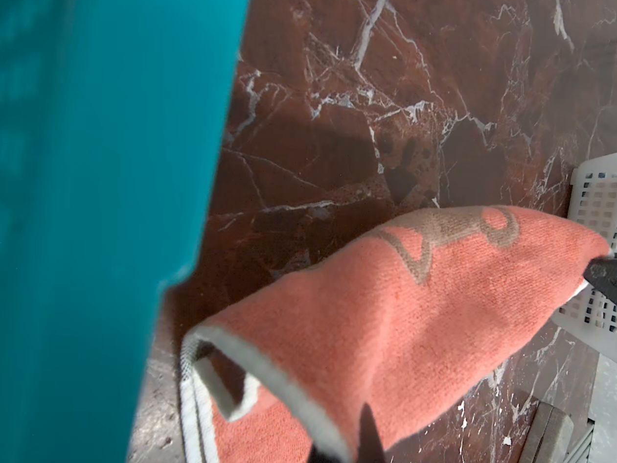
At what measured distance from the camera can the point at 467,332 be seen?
142 millimetres

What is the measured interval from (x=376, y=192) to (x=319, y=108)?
0.197 feet

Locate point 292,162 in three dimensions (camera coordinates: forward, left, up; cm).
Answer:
(16.9, 0.7, 3.3)

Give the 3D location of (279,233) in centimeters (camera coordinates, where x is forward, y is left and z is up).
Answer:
(17.1, 1.4, -0.1)

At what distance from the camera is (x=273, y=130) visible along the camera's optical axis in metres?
0.161

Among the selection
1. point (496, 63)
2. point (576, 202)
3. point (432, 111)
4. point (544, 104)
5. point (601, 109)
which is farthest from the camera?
point (601, 109)

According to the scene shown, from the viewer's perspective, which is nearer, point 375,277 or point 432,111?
point 375,277

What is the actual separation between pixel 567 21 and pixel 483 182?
0.207 m

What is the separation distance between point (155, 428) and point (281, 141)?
133mm

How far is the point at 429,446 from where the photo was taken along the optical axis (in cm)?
28.1

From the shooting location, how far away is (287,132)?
0.544 feet

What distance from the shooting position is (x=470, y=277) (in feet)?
0.517

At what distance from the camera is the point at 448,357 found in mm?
131

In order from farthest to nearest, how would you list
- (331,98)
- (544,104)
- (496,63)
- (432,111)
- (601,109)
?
(601,109), (544,104), (496,63), (432,111), (331,98)

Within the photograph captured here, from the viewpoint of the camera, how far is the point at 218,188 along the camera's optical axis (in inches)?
6.00

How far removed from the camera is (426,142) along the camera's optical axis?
22.1cm

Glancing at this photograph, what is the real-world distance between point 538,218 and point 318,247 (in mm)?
142

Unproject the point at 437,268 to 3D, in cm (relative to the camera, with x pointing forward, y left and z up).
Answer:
(14.8, -6.1, -1.6)

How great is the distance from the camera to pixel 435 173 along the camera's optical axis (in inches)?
9.11

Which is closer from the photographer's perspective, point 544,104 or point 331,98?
point 331,98

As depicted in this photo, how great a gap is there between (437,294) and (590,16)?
1.384 feet

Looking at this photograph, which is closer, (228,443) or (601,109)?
(228,443)

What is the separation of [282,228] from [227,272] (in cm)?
3.3
